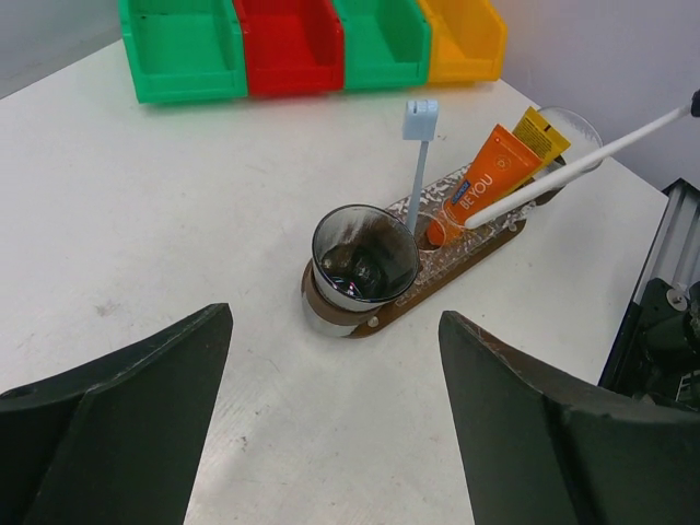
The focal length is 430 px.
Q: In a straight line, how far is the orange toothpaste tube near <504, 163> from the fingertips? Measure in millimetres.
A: 258
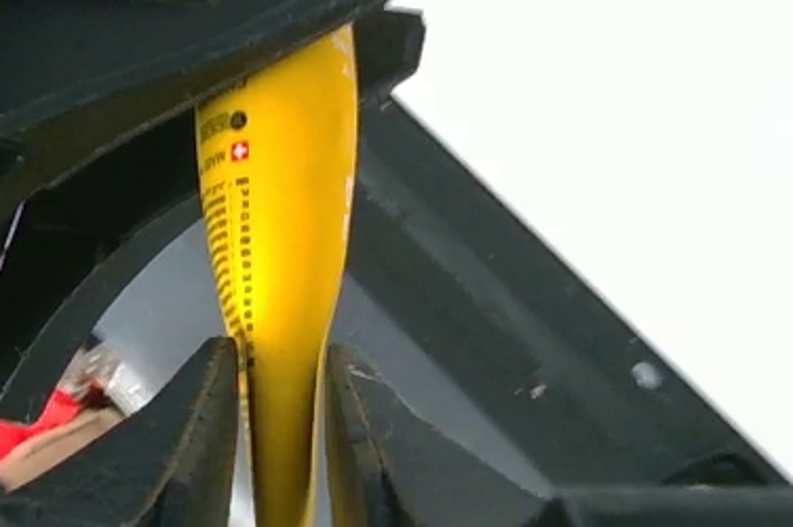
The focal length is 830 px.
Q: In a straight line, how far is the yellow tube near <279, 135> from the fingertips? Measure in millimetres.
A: 39
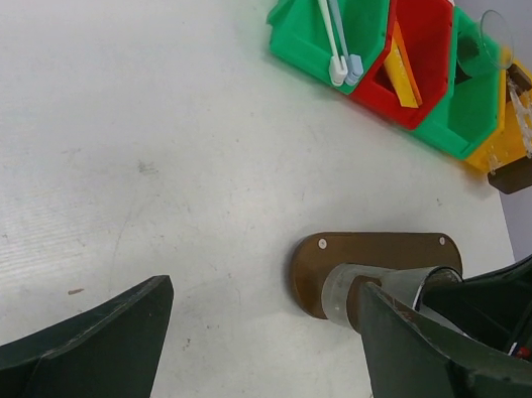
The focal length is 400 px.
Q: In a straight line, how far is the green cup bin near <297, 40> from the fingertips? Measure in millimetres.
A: 377
